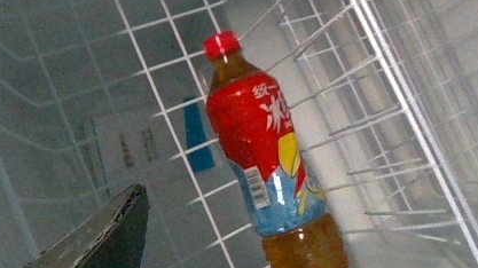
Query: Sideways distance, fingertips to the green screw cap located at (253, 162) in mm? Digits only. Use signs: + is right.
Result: not in this picture
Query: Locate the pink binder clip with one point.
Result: no pink binder clip in view
